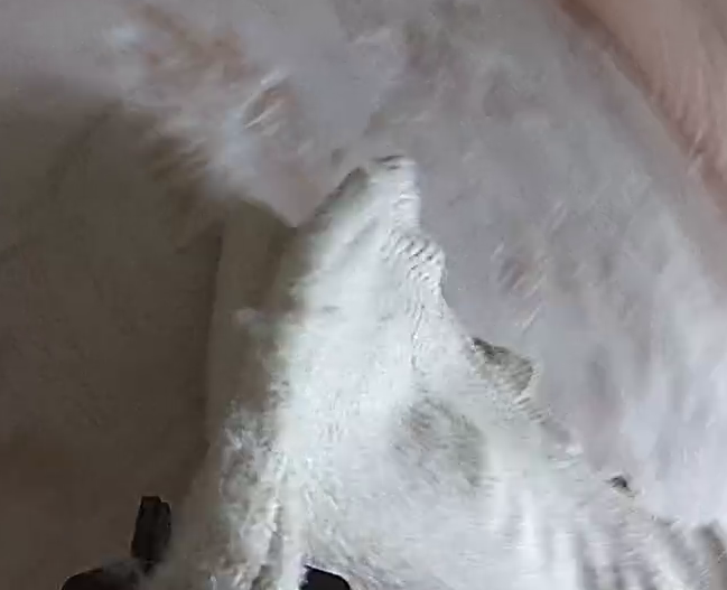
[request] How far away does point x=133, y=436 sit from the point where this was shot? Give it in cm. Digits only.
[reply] 21.4
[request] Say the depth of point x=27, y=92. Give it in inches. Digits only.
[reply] 9.1
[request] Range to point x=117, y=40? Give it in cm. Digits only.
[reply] 27.5
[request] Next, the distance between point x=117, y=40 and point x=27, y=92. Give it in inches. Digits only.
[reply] 2.3
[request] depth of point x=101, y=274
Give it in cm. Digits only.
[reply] 22.8
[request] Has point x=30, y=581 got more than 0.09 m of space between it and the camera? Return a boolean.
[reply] True
